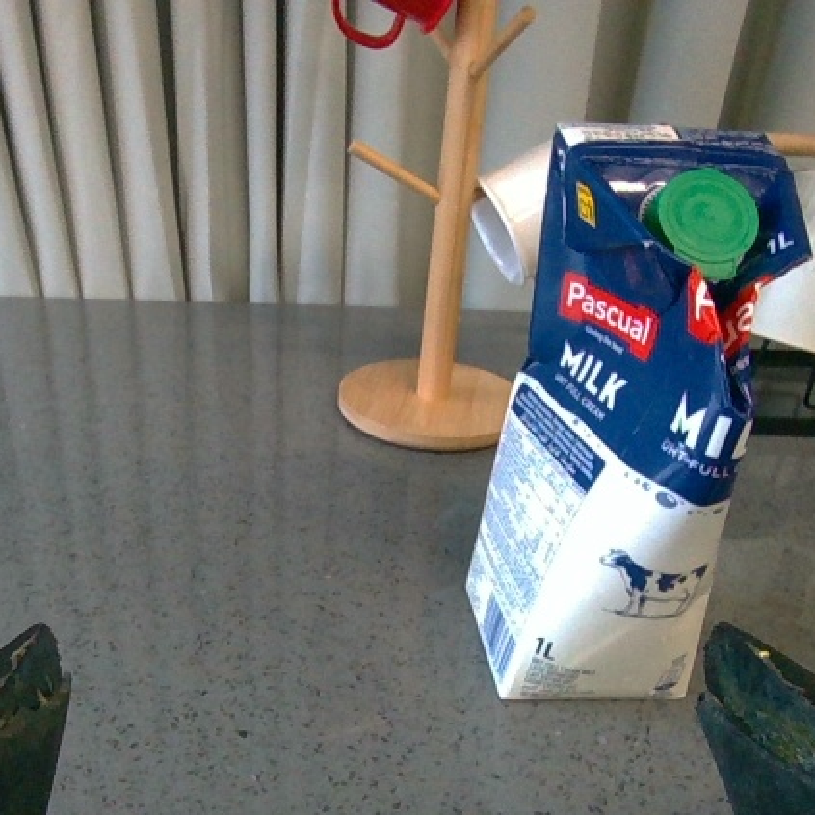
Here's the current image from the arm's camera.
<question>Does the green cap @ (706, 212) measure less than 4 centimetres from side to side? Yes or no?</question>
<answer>Yes</answer>
